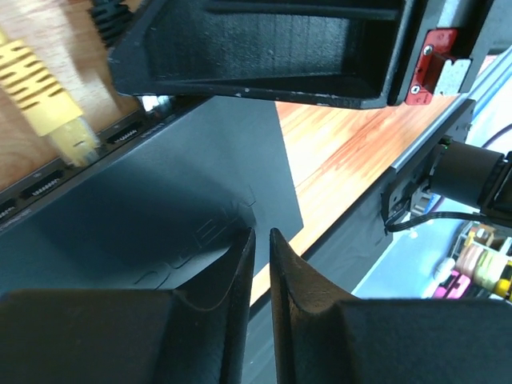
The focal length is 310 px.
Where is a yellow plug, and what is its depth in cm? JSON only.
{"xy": [54, 115], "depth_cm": 8.5}
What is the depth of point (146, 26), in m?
0.081
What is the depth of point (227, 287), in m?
0.081
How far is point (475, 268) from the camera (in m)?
3.626
